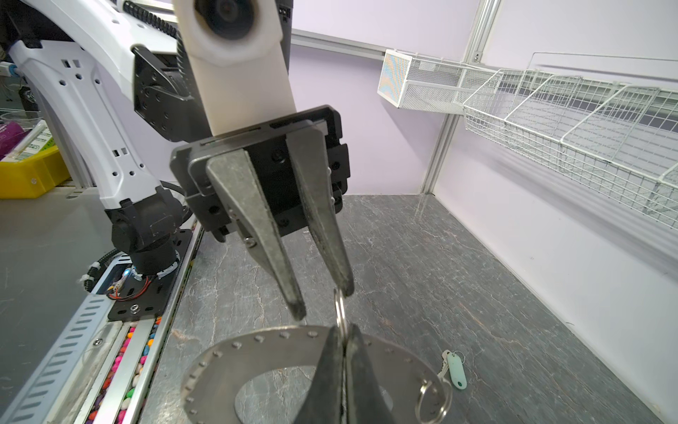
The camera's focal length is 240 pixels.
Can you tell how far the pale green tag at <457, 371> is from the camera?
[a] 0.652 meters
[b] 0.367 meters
[b]
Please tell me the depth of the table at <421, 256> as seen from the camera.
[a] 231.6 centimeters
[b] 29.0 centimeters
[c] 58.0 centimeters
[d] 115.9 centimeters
[c]
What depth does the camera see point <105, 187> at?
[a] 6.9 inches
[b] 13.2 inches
[b]
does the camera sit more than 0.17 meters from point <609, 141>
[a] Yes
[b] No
[a]
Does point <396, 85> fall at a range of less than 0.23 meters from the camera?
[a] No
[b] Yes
[a]
